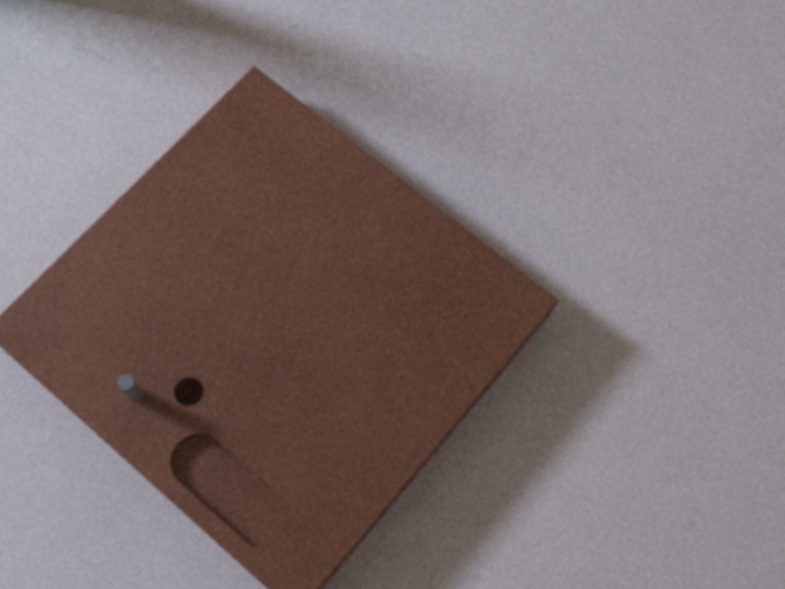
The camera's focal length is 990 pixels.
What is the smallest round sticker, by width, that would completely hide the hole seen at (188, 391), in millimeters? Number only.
9
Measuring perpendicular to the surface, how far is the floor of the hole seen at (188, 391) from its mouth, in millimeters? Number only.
10
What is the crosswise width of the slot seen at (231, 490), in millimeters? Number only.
16
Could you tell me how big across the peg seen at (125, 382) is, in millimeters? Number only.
4
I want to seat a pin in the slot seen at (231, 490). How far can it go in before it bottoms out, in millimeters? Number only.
4
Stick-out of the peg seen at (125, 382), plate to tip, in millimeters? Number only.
14
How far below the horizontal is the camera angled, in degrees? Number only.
71
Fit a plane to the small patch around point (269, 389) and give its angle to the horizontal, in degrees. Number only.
0
